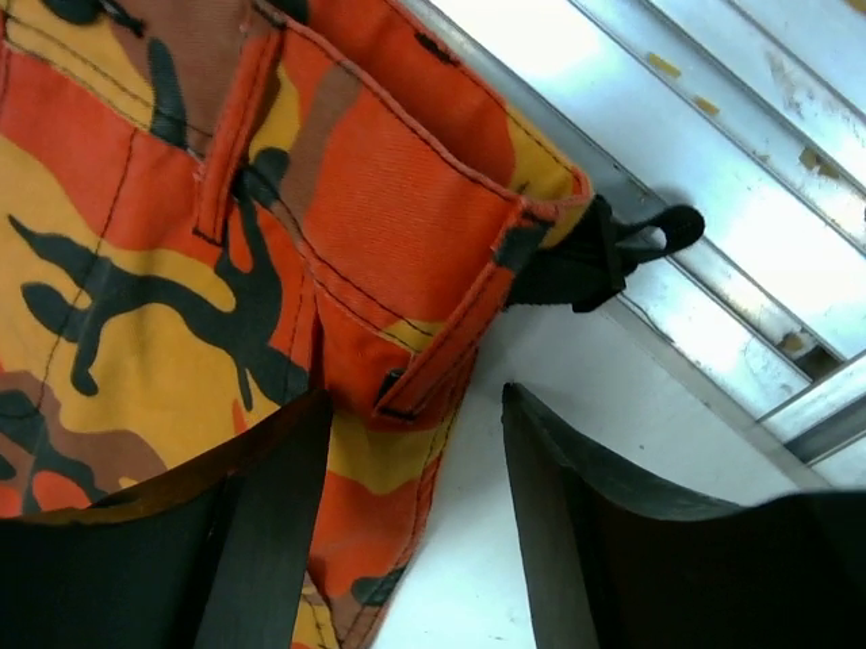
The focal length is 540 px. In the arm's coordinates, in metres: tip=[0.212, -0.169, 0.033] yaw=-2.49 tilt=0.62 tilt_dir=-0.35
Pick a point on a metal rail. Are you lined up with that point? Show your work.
Metal rail: pixel (704, 298)
Where the gripper would land if it went straight down: (416, 397)
Offset right in the picture: about 0.070 m
Offset up in the picture: about 0.029 m
Picture right, in the arm's axes = (cos(yaw), sin(yaw)) = (cos(-2.49), sin(-2.49)) = (-0.795, -0.606)
Picture up, in the arm's axes = (-sin(yaw), cos(yaw)) = (0.606, -0.795)
Move = offset right * picture right + offset up * picture up = 0.070 * (-0.795, -0.606) + 0.029 * (0.606, -0.795) = (-0.038, -0.065) m
Target = tip + move = (0.212, -0.169) + (-0.038, -0.065) = (0.174, -0.234) m
Distance to move = sqrt((-0.038)^2 + (-0.065)^2) = 0.075 m
Lined up (within 0.02 m)? 0.075 >= 0.02, so no
